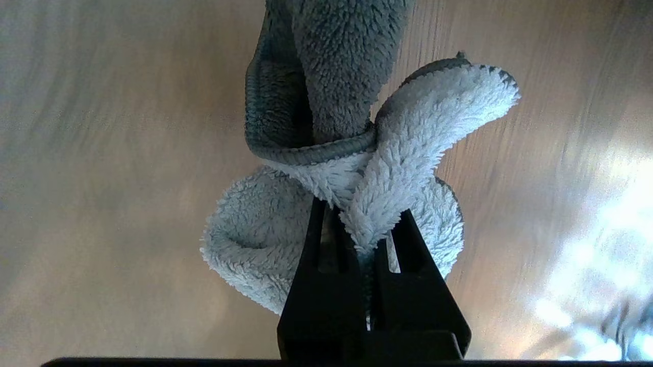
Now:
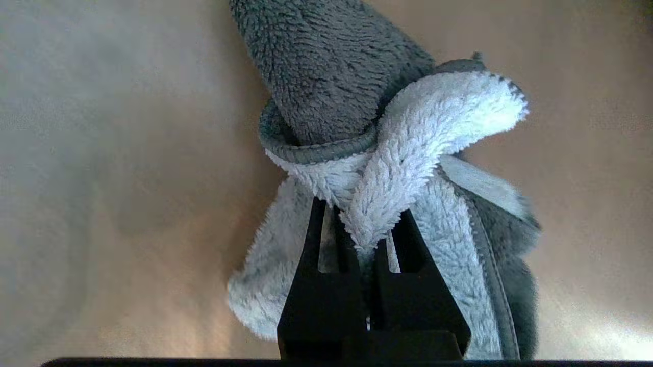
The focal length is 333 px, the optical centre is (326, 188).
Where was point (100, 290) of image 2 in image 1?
[126, 106]
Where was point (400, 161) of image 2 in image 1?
moved
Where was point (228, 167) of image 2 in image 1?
[179, 15]
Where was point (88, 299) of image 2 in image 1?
[121, 112]
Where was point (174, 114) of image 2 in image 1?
out of view
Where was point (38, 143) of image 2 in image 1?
[55, 13]
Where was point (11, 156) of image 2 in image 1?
[44, 24]
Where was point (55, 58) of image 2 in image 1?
out of view
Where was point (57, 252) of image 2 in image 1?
[94, 84]
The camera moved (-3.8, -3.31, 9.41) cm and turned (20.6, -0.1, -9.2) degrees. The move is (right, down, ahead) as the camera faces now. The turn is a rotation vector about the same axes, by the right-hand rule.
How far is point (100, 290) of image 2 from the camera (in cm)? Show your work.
Same point in image 1: (126, 106)
Lens distortion: small
Corrected for the turn = (126, 106) rotated by (-20.6, 0.1, 9.2) degrees = (140, 197)
Disparity in y = 197 - 290 = -93 px
Pixels from centre = 197 - 188 = 9 px
Depth = (focal length * move down - pixels from centre * move ahead) / disparity = (333 * (-3.31) - 9 * 9.41) / (-93) = (-1102.23 - 84.69) / (-93) = -1186.92 / (-93) = 12.8 cm
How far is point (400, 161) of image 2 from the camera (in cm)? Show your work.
Same point in image 1: it moved, so can't triangulate
Depth ~ 9.8 cm
